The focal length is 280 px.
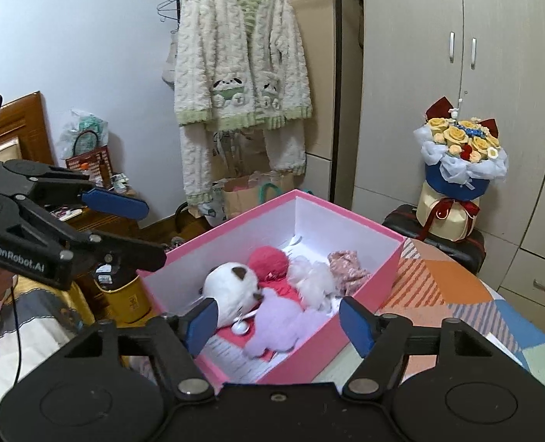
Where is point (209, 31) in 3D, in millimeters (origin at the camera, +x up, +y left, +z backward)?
(649, 214, -811)

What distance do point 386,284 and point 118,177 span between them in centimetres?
127.3

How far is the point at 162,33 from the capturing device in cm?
120.8

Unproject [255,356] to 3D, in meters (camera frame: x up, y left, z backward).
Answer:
(-0.166, 0.021, -0.325)

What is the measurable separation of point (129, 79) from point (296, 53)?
0.847 meters

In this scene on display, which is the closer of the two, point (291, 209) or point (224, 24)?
point (291, 209)

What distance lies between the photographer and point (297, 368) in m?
0.244

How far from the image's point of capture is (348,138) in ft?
4.101

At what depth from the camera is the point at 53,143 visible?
3.513ft

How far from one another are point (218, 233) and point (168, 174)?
1359mm

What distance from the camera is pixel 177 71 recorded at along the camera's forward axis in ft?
2.831

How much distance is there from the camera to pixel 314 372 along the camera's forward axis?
292 mm

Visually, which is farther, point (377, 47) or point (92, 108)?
point (92, 108)

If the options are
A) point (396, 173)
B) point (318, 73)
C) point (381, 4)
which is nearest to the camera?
point (381, 4)

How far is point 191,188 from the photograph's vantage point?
1.114 metres

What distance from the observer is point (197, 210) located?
158.1cm

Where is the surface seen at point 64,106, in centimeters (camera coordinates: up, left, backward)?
(57.0, 99.7, -103.8)

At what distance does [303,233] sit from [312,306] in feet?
0.525

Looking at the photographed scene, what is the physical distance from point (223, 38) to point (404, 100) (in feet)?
2.151

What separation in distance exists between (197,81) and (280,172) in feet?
1.994

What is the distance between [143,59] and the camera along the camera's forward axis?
121.2 cm

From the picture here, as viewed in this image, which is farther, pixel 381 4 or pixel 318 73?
pixel 318 73

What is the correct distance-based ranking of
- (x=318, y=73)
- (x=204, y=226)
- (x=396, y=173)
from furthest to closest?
1. (x=204, y=226)
2. (x=318, y=73)
3. (x=396, y=173)
